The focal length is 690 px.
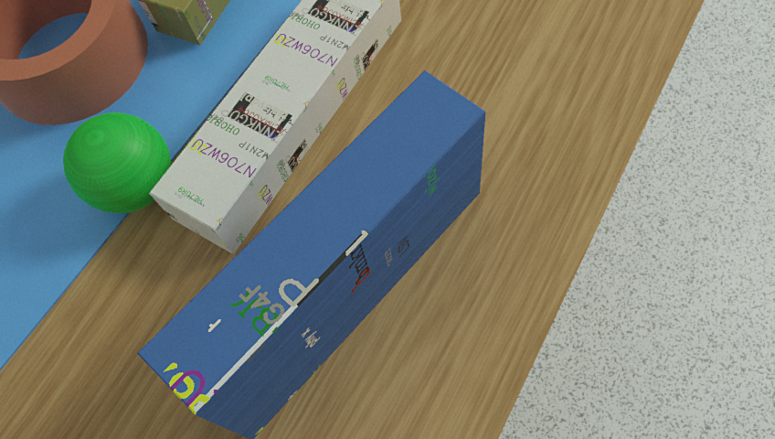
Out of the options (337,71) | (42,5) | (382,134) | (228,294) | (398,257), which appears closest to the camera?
(228,294)

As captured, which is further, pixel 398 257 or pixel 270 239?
pixel 398 257

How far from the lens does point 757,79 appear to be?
110.7 cm

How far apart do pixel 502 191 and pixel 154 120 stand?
0.221 m

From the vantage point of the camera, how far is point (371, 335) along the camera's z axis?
367 mm

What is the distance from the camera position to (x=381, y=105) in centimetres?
42.6

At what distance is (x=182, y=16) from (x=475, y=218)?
0.728 feet

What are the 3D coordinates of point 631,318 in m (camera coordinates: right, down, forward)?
(0.342, 0.139, 0.966)

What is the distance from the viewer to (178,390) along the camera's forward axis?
27.5 centimetres

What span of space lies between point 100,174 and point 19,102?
0.103 metres

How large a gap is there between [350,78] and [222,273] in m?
0.175

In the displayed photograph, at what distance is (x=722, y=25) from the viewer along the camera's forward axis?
1.155m

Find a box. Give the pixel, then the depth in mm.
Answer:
(323,261), 293 mm

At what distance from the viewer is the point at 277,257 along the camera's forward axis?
296 millimetres

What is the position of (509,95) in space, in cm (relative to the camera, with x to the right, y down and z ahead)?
(7.5, -7.6, 42.1)

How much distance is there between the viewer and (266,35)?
45.4 centimetres

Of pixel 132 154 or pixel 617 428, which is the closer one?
pixel 132 154

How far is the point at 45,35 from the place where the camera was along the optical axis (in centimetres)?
47.1
